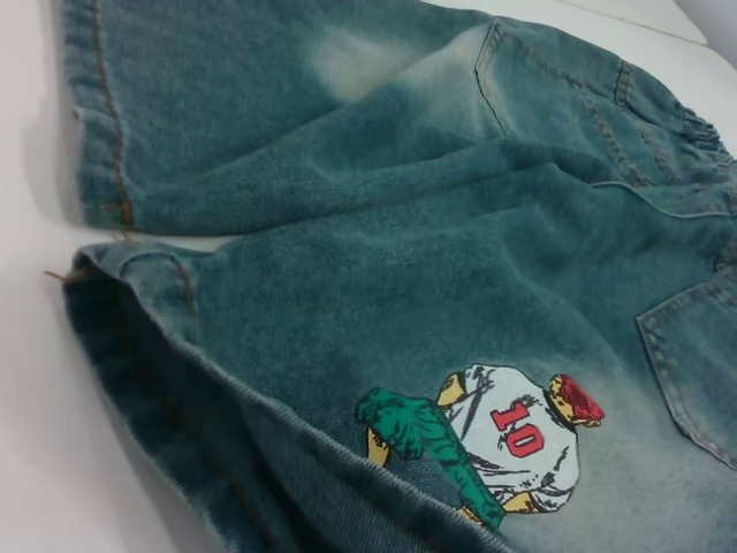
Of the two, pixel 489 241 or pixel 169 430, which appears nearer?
pixel 169 430

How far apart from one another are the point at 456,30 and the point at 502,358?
0.830 feet

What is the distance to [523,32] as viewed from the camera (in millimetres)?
448

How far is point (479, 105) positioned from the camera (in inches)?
14.99

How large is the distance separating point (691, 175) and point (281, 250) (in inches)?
13.37

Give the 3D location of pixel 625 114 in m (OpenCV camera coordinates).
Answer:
(0.179, -0.113, 0.480)

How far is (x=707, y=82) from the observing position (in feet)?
2.38

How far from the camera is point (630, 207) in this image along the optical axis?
34.0 cm

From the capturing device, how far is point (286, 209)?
0.25m

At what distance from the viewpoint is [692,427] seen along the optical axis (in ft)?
0.98

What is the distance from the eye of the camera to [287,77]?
1.073 feet

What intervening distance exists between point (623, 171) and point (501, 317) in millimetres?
207

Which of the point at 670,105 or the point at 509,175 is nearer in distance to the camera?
the point at 509,175

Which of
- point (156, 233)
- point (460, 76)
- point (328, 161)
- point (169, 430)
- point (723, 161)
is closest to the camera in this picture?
point (169, 430)

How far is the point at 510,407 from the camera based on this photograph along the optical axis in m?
0.25

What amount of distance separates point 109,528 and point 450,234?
0.532ft

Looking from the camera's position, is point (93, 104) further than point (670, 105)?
No

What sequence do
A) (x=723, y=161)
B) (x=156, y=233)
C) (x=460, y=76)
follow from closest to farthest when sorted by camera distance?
1. (x=156, y=233)
2. (x=460, y=76)
3. (x=723, y=161)

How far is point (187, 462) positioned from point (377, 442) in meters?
0.06

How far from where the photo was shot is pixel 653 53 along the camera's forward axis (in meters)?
0.68

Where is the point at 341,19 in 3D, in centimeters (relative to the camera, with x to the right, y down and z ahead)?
(-1.1, -14.4, 38.8)

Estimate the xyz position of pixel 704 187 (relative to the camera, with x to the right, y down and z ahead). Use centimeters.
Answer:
(19.5, -5.3, 40.3)

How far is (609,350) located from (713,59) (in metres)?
0.65
